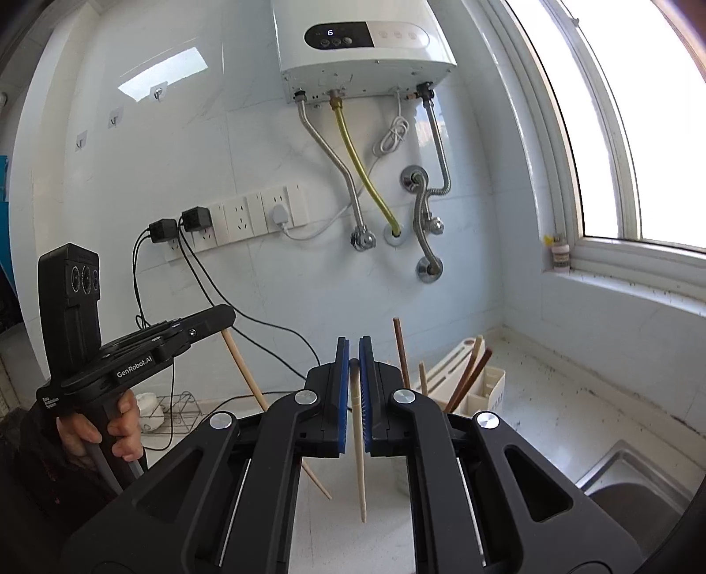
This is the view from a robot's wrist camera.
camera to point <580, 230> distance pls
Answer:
approx. 0.43 m
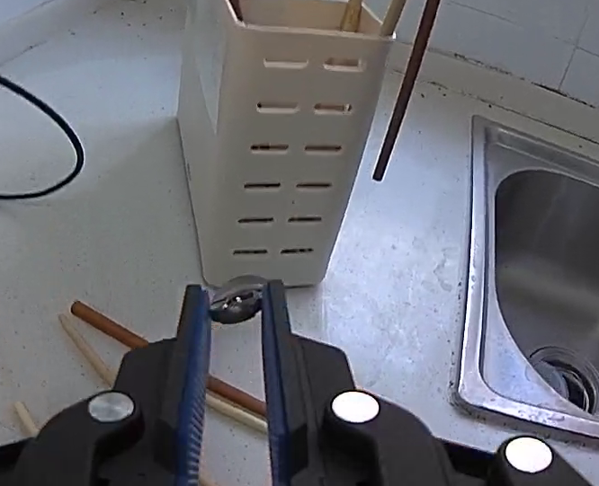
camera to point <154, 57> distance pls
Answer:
approx. 0.55 m
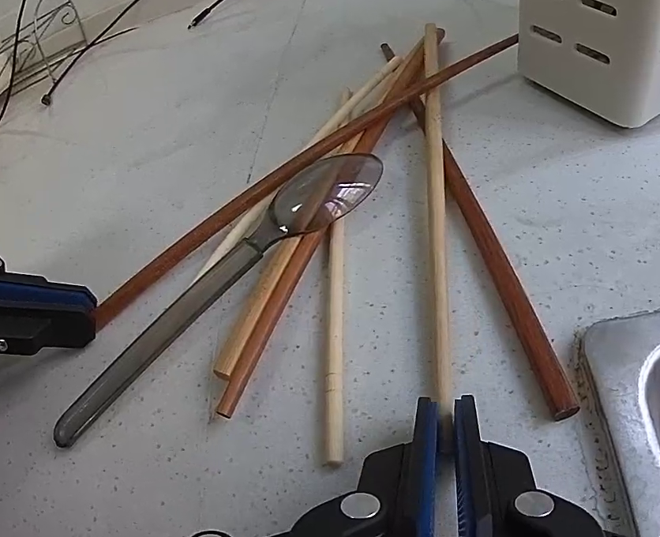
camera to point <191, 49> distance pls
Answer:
approx. 0.37 m
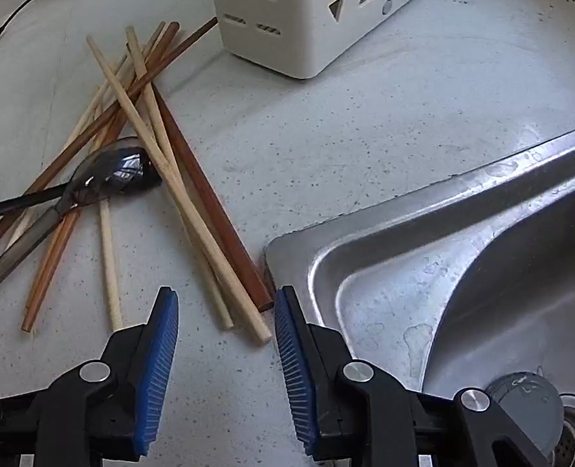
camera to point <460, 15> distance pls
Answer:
approx. 0.28 m
